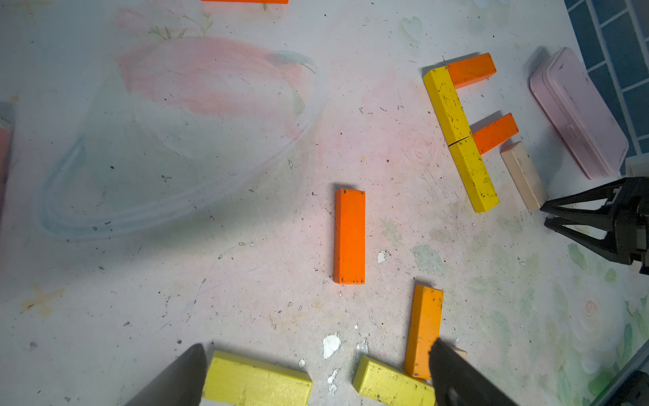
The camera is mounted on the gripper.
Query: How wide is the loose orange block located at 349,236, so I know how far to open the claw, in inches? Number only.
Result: 1.2
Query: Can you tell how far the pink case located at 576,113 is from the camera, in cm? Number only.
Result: 33.8
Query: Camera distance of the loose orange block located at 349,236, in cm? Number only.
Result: 22.5
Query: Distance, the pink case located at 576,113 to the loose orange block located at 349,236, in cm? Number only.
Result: 40.4
